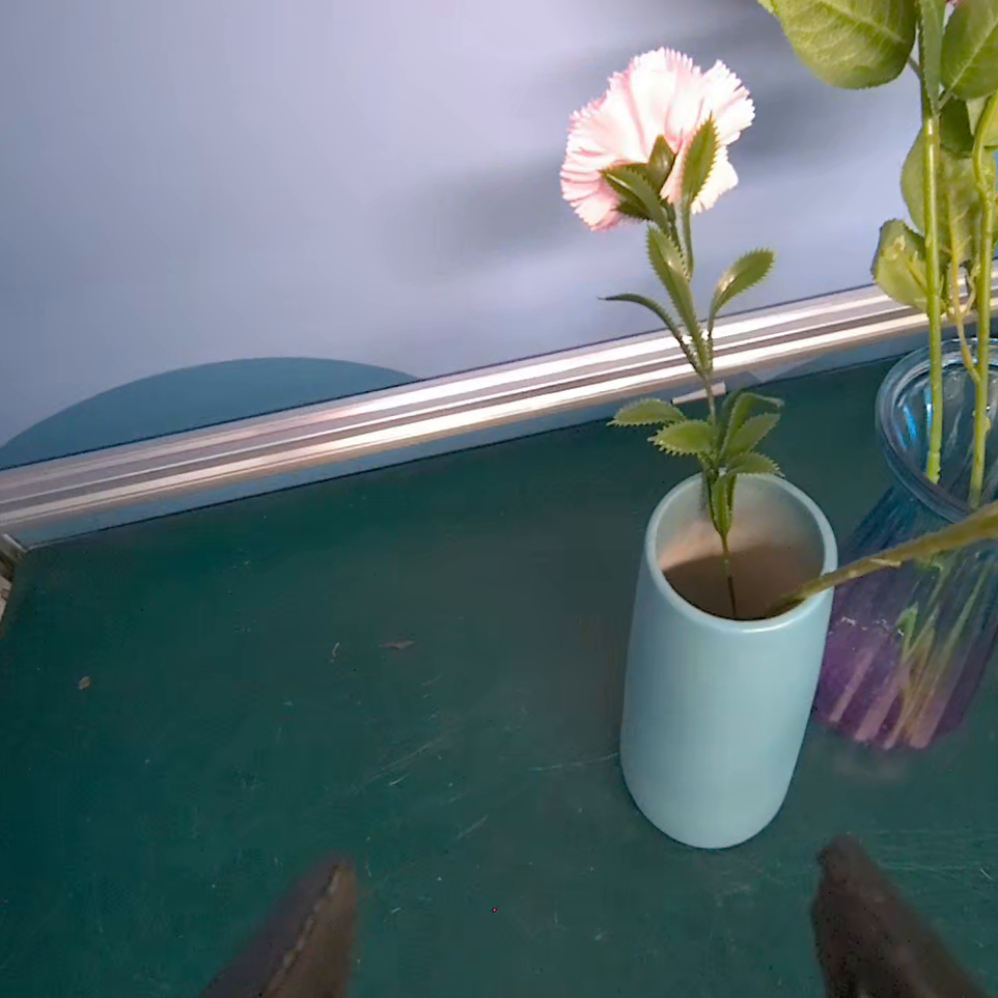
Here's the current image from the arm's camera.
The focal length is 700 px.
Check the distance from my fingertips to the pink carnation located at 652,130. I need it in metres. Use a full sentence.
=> The distance separating the pink carnation located at 652,130 from the fingertips is 0.224 m.
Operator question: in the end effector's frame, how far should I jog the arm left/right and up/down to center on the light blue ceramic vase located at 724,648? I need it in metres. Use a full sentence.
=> The alignment correction needed for the light blue ceramic vase located at 724,648 in the end effector's frame is 0.055 m right and 0.102 m down.
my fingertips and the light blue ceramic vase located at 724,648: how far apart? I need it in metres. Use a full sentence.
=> The distance from the fingertips to the light blue ceramic vase located at 724,648 is 0.191 m.
